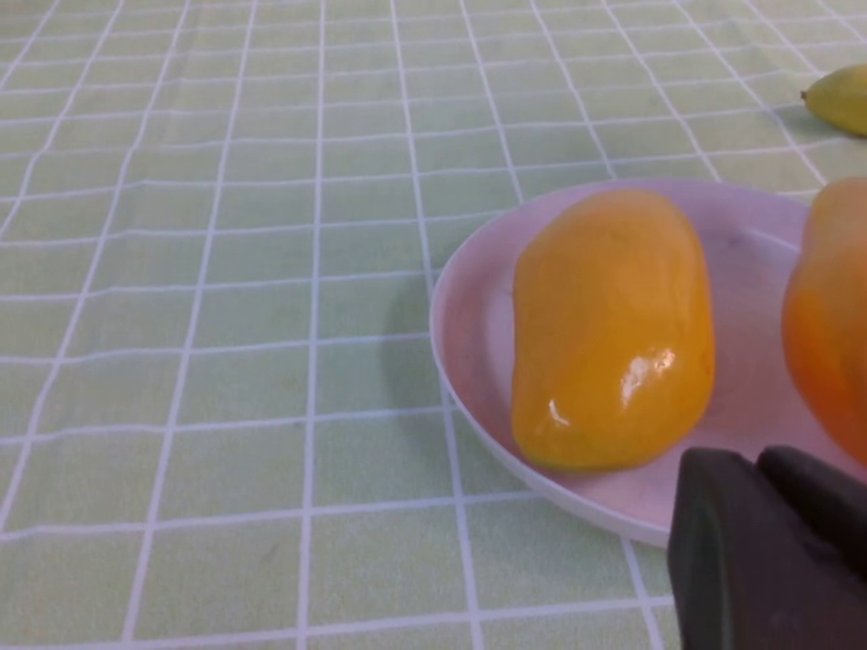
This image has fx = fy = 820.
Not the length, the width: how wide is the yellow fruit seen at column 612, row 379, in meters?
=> 0.059 m.
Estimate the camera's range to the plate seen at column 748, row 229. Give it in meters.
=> 0.349 m.
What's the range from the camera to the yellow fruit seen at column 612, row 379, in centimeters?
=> 22.6 cm.
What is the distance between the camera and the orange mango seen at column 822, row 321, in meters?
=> 0.238 m.
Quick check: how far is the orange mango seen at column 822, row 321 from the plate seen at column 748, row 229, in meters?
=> 0.120 m.
